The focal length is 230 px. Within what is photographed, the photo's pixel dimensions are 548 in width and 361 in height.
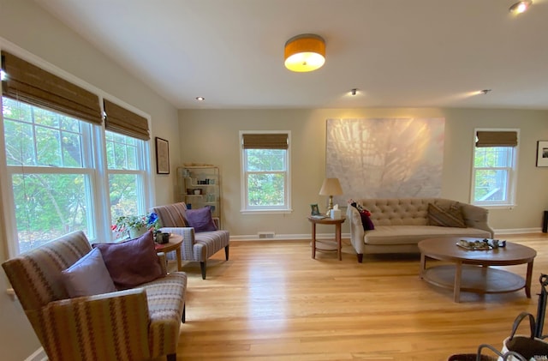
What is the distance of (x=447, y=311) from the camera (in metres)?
2.10

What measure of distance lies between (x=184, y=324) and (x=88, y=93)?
222cm

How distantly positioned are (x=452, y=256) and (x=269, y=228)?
279 cm

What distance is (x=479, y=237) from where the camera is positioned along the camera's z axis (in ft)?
10.1

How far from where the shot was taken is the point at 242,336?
1.82m

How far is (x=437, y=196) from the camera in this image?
14.1 feet

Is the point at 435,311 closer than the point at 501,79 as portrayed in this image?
Yes

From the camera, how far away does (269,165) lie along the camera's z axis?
14.3 feet

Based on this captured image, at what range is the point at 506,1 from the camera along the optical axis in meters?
1.60

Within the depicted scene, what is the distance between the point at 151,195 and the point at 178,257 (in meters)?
1.12

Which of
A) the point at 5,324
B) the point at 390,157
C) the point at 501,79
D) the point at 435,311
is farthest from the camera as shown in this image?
the point at 390,157

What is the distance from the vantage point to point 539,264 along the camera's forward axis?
309cm

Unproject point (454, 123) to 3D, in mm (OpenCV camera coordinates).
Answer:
(3427, -1074, 4309)

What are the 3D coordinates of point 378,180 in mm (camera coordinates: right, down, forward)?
(1969, 0, 4254)

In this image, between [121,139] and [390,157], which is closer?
[121,139]

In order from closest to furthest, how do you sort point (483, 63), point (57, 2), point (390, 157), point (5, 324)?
point (5, 324)
point (57, 2)
point (483, 63)
point (390, 157)

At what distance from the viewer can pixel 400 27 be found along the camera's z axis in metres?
1.88

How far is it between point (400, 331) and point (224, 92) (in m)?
3.44

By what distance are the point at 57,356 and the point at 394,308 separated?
8.25 feet

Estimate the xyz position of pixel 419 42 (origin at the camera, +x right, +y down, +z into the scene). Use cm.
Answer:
(134, -127, 209)

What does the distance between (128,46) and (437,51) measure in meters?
3.00

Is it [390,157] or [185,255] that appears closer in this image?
[185,255]

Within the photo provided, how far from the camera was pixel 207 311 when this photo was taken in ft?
7.01
